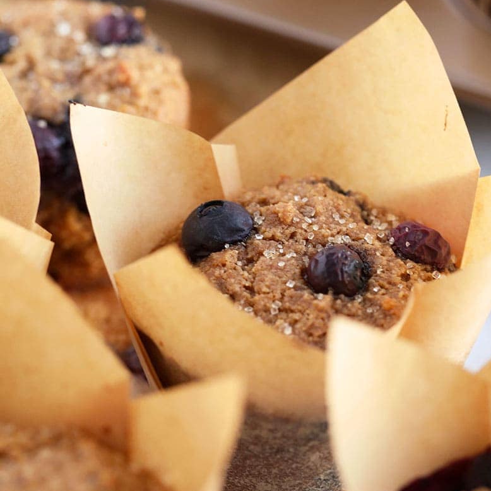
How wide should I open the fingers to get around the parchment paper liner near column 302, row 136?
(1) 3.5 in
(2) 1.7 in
(1)
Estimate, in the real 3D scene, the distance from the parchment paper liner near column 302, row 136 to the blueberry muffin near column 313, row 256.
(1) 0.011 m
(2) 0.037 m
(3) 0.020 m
(2)
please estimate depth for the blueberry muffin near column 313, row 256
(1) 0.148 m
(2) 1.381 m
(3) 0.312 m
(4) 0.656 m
(3)
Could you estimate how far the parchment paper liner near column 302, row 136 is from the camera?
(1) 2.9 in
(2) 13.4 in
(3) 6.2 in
(2)
